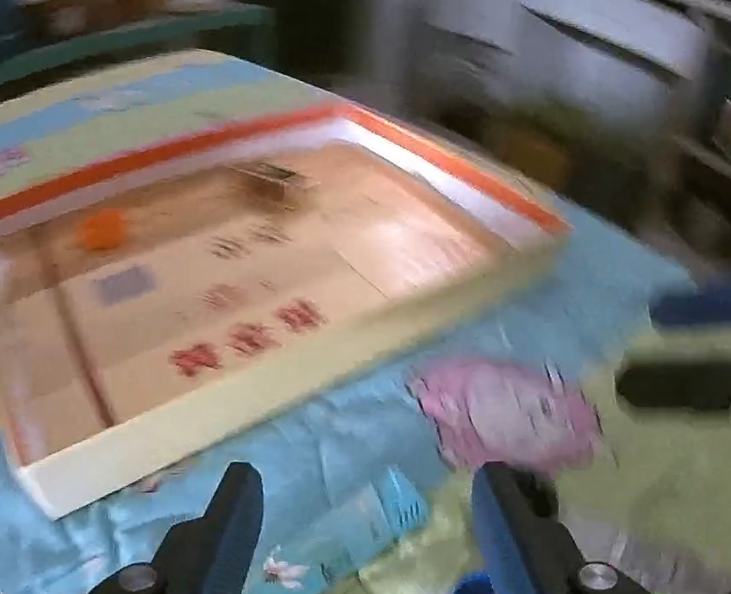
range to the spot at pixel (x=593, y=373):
23.8 centimeters
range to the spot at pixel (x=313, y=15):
210.4 centimeters
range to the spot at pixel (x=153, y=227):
30.8 centimeters
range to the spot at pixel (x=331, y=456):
19.3 centimeters
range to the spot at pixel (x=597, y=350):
25.2 centimeters
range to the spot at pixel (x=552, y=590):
6.9 centimeters
